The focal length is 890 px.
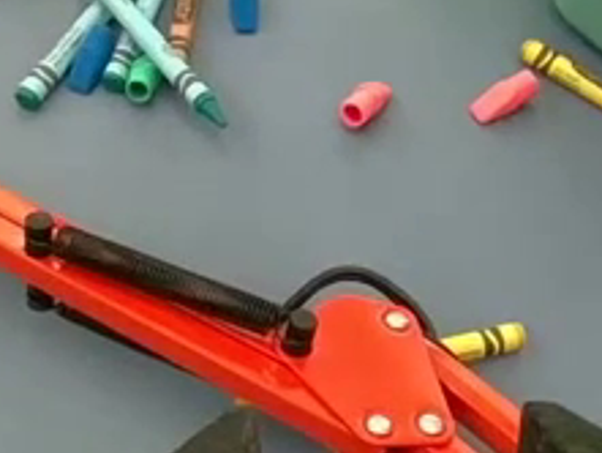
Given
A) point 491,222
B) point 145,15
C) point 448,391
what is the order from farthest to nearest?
point 145,15, point 491,222, point 448,391

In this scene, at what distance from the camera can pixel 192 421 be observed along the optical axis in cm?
25.9

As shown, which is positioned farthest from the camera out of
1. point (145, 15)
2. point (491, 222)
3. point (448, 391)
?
point (145, 15)

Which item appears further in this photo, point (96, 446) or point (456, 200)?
point (456, 200)

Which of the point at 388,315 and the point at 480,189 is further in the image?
the point at 480,189

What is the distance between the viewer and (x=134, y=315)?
0.238 meters

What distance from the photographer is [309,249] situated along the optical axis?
29.4 cm

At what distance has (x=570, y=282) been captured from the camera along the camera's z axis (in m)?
0.294

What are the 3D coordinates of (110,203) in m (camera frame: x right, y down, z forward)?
(-0.064, -0.007, 0.298)

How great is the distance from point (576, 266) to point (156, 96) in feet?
0.518

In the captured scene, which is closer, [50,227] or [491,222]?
[50,227]

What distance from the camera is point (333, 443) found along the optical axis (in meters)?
0.224

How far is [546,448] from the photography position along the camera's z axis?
92 mm

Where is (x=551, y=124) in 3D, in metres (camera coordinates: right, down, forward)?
(0.092, -0.037, 0.331)

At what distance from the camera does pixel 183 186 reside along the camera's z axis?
0.304 metres

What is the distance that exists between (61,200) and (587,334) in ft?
0.583

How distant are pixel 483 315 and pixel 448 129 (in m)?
0.075

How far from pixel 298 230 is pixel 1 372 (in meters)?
0.104

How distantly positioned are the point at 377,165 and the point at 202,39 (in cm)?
8.4

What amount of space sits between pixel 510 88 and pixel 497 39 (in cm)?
3.5

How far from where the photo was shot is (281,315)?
236 millimetres

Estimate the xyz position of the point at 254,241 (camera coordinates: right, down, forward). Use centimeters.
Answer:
(-1.5, 0.5, 29.4)

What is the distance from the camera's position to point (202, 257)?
0.950 ft
